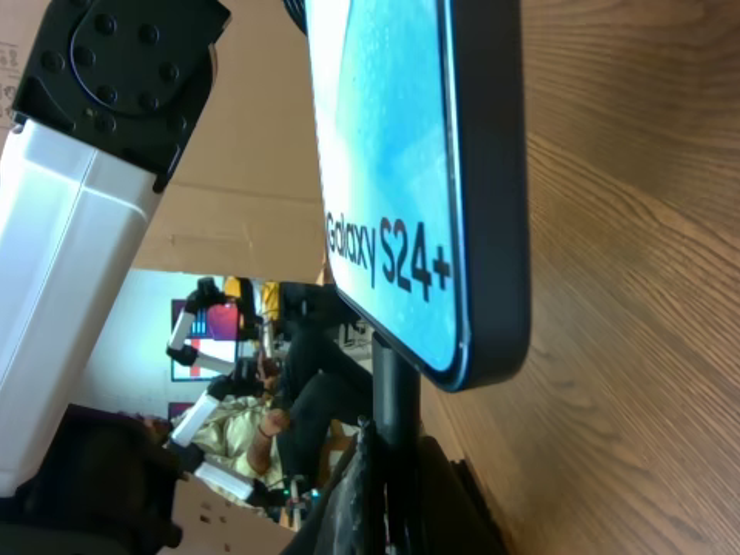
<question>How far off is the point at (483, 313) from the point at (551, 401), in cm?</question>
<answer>~43.0 cm</answer>
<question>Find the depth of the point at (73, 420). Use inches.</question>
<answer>12.5 in or so.</answer>
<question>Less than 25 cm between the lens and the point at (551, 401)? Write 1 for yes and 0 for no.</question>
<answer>0</answer>
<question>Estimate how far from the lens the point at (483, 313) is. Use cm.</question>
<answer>Maybe 4.5 cm.</answer>
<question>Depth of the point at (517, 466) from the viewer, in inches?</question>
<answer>Its depth is about 18.8 in.</answer>
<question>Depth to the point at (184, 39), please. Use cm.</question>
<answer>About 19.9 cm.</answer>
